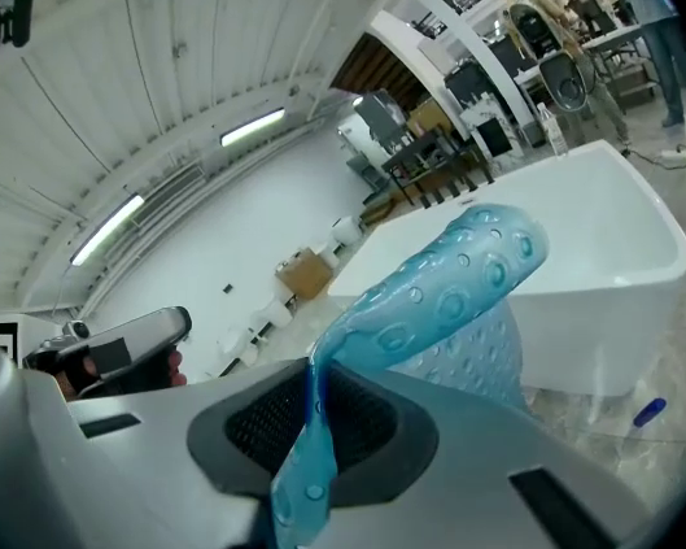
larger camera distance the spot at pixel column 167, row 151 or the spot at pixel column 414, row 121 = the spot at pixel column 414, row 121
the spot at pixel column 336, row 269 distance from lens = 3.5 metres
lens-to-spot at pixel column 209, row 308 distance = 3.0 metres
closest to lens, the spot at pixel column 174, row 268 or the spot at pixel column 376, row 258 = the spot at pixel column 376, row 258
